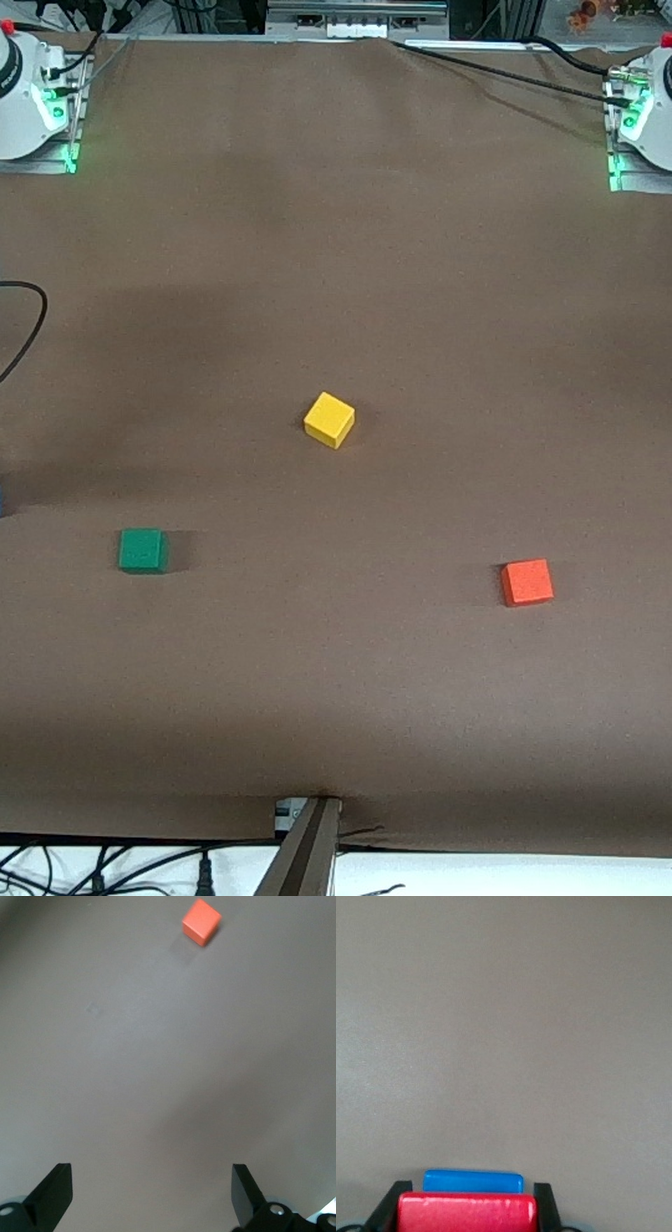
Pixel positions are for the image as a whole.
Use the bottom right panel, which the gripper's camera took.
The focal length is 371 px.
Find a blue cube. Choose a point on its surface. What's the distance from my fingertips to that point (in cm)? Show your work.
Where the fingertips would meet: at (474, 1204), depth ≈ 16.4 cm
Blue cube: at (474, 1181), depth ≈ 18.2 cm
Forward = object depth − fingertip depth = 18.2 − 16.4 = 1.8 cm
Right of the fingertips ≈ -0.1 cm
Down from the fingertips ≈ -0.5 cm
Total distance = √(forward² + right² + down²) = √(1.8² + (-0.1)² + (-0.5)²) = 1.9 cm
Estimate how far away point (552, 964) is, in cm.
26.0
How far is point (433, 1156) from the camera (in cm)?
22.8
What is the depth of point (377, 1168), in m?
0.225
